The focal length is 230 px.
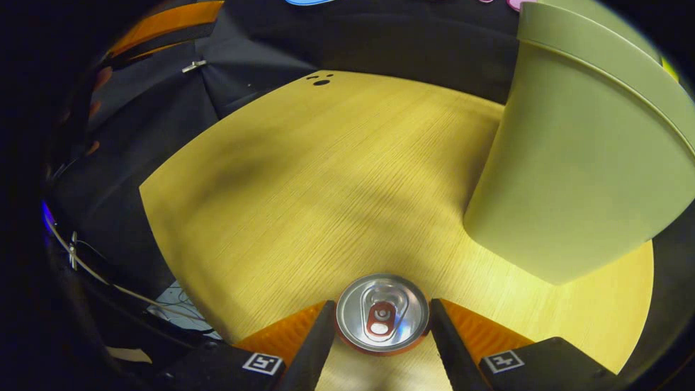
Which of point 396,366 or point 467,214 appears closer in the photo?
point 396,366

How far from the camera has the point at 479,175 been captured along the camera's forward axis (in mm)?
299

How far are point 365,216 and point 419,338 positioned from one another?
187mm

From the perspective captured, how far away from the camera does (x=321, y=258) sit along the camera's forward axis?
0.817ft

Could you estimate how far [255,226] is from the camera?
0.969 feet

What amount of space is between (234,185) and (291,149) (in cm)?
12.5

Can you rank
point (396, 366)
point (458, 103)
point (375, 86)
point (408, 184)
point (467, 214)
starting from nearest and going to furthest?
point (396, 366)
point (467, 214)
point (408, 184)
point (458, 103)
point (375, 86)

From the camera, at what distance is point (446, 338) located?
87 mm

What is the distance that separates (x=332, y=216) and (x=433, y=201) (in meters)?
0.131

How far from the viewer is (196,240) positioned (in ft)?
0.967

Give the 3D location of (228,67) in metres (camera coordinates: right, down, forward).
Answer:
(-0.488, -0.572, 0.675)

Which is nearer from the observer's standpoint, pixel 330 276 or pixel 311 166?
pixel 330 276

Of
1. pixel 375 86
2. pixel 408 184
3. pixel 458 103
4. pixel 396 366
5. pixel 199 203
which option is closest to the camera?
pixel 396 366

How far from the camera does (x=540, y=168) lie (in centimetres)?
11.4

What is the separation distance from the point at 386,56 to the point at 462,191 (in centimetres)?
51.8

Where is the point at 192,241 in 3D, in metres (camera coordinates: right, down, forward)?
(-0.248, 0.074, 0.295)

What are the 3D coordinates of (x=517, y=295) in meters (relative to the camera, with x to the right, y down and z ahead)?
(0.178, 0.119, 0.173)

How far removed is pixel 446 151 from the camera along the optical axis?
1.134 ft

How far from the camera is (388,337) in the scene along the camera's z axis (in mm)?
108

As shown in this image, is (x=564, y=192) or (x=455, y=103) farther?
(x=455, y=103)

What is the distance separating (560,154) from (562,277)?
0.170 m

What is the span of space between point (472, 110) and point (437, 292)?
0.454m

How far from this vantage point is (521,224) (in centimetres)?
15.8
